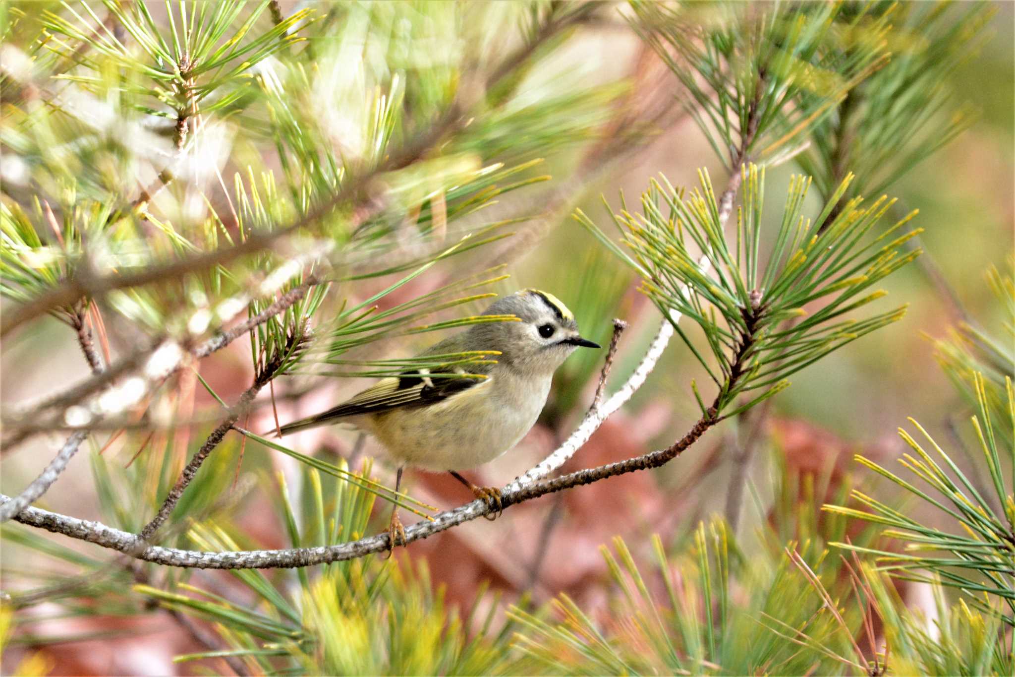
Operator: What's the overall length of the pine branch at 211,445?
A) 15.6cm B) 8.2cm
Robot: B)
Operator: Before the grasp: does the pine sprig at 752,290 fit within a 4cm grip aperture?
A) No B) Yes
Robot: A)
